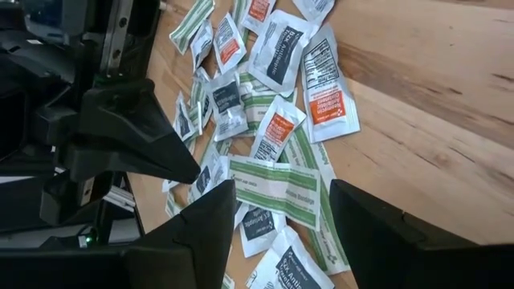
To switch this shot from landscape to portrait, suppose you rotate it a quarter turn to the left, counterclockwise. Would the stray green-and-white strip at (185, 36) then sit below or above the green strip at (303, 181)?
Below

A pointer held at the orange-print packet at (283, 119) should indicate the stray green-and-white strip at (185, 36). Which way in the image does it aim horizontally, left or right?
Left

Of the stray green-and-white strip at (185, 36) and the orange-print packet at (283, 119), is the stray green-and-white strip at (185, 36) the one that isn't nearer the camera?
Yes

Does the stray green-and-white strip at (185, 36) fail to be nearer the camera than the green strip at (303, 181)?
Yes

